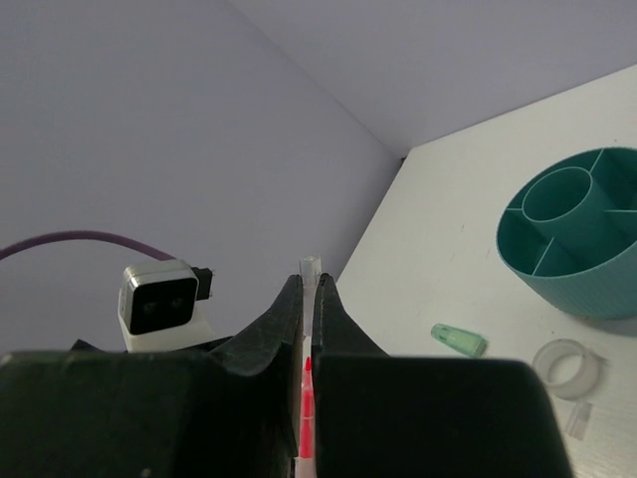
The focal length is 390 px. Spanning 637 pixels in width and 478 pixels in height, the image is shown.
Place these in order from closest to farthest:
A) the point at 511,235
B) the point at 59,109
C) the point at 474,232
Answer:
the point at 511,235
the point at 474,232
the point at 59,109

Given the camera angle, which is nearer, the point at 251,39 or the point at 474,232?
the point at 474,232

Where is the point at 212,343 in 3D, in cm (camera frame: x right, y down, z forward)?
(-7.7, 7.2, 26.2)

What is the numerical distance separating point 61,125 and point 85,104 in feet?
0.19

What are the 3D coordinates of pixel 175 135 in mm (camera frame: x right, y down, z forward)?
(-300, -198, 768)

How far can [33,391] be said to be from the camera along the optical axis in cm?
3.2

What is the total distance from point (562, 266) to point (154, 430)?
1.314ft

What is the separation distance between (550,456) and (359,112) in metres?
0.96

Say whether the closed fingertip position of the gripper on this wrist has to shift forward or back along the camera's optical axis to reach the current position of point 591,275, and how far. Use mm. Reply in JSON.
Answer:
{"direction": "forward", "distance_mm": 158}

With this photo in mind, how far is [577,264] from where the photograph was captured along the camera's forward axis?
1.194ft

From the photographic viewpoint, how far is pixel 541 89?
64.4 cm

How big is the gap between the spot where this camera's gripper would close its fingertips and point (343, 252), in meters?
0.79

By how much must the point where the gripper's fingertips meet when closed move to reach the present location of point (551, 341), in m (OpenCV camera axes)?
(0.234, 0.087, 0.243)

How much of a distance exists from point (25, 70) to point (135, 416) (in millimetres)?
851

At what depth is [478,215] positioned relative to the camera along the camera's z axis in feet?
2.00

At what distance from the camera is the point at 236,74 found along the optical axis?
837 millimetres

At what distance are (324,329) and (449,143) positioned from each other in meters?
0.81

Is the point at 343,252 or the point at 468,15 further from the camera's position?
the point at 343,252

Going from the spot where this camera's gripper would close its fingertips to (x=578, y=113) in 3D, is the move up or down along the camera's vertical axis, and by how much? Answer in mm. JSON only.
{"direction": "up", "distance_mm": 200}

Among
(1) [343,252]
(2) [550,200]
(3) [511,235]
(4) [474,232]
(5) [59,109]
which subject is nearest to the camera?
(2) [550,200]

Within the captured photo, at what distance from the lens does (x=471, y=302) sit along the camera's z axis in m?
0.51

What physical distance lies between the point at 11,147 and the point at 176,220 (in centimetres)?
28.4

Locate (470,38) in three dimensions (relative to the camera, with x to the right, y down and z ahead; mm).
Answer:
(233, -322, 631)

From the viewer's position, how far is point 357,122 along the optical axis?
0.98m

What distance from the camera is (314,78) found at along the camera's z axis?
0.91 metres

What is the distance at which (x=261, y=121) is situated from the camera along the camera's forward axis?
85.8 cm

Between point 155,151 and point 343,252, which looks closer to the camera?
point 155,151
